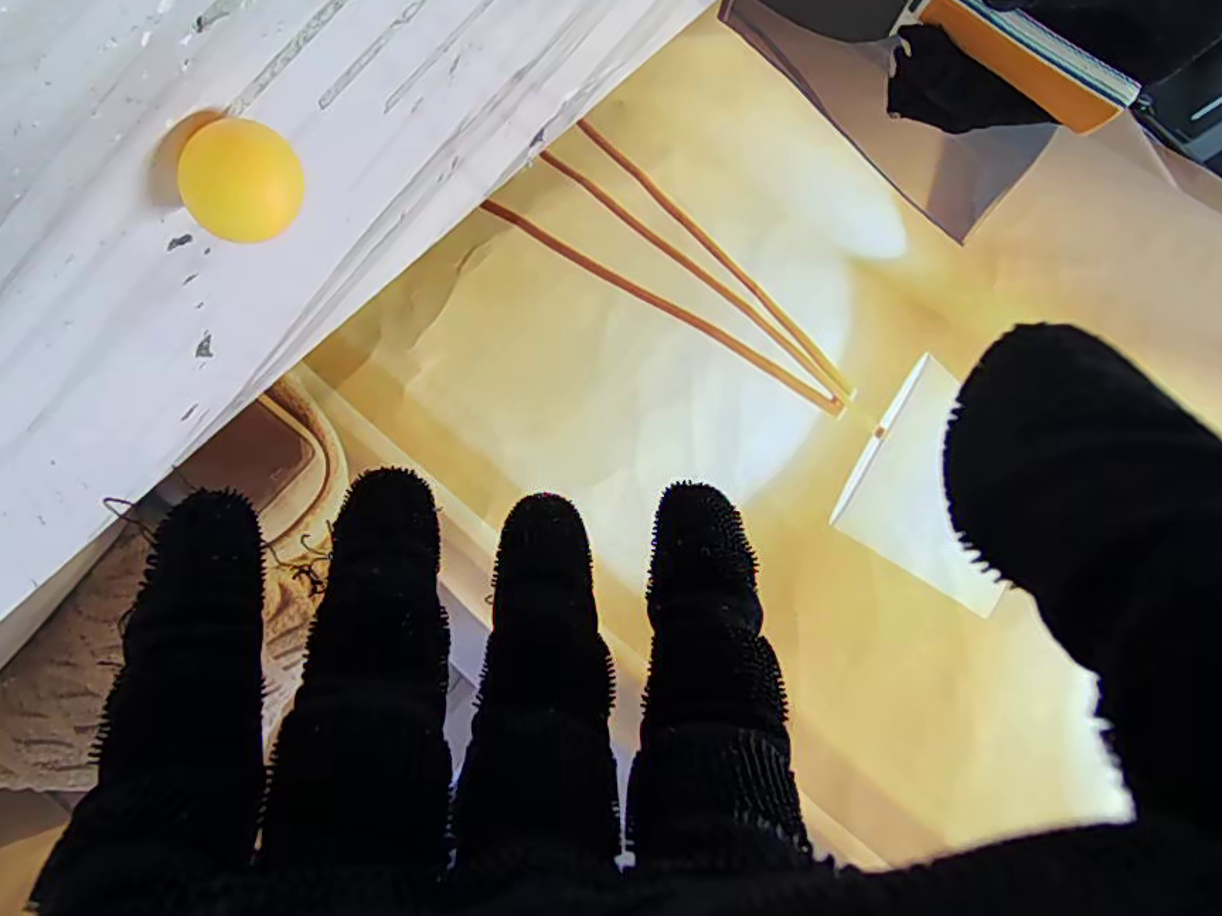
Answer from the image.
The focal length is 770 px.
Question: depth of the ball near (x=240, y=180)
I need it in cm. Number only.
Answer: 24.5

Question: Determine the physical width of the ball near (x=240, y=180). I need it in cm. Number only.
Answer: 4.0

